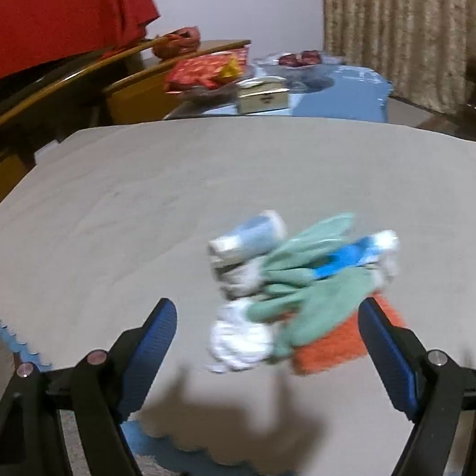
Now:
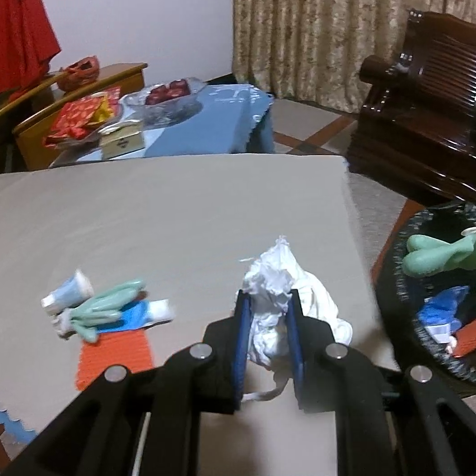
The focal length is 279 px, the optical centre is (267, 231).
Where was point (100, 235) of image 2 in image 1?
[266, 183]
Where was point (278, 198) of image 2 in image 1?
[451, 170]
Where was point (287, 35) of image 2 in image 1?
[380, 29]
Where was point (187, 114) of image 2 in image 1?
[321, 85]
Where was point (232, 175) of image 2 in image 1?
[401, 143]
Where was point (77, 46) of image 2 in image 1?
[170, 18]
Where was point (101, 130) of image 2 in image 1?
[239, 83]
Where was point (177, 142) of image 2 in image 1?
[324, 107]
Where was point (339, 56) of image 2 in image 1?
[431, 55]
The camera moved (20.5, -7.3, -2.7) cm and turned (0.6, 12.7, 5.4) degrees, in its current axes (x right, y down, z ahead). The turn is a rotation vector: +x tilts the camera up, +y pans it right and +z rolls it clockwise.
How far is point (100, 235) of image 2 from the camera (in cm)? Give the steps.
Match in image 1: (266, 183)
Lens distortion: too large to triangulate
Estimated depth: about 44.5 cm
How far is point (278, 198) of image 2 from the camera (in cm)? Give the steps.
Match in image 1: (451, 170)
Lens distortion: too large to triangulate
Estimated depth: about 50.9 cm
